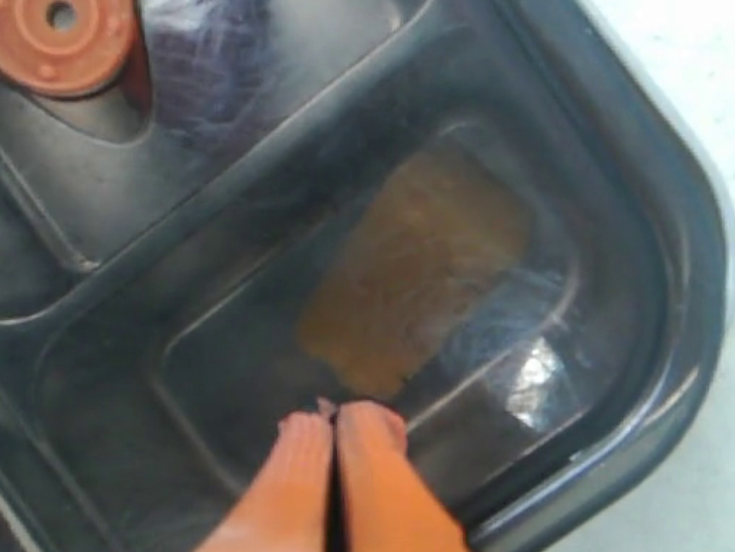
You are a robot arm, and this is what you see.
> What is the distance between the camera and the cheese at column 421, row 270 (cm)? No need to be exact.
Looks like 19 centimeters.
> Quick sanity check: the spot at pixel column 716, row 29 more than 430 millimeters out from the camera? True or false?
False.
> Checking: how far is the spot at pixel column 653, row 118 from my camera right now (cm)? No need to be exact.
Maybe 13 centimeters.
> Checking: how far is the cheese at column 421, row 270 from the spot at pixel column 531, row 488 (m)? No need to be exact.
Just about 0.08 meters.
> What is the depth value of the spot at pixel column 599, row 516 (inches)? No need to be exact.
Roughly 8 inches from the viewpoint.
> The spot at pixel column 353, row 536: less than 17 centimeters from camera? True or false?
True.
